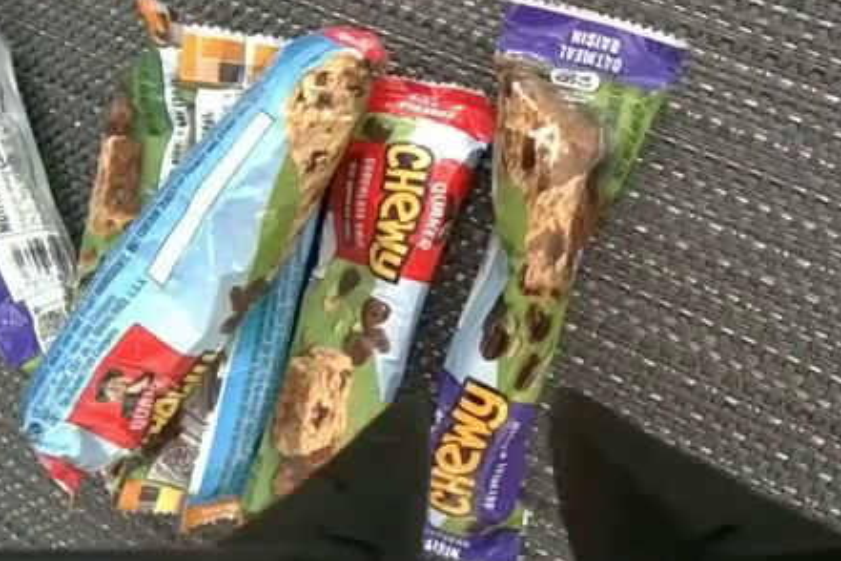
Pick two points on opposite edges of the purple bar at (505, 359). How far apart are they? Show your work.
Real size ≈ 13.0 cm
Edge pixels: (451, 560), (599, 19)
Size in the image = √((599 − 451)² + (560 − 19)²) = 561 px
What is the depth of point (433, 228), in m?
0.148
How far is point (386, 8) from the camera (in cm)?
16.3
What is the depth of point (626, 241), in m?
0.151
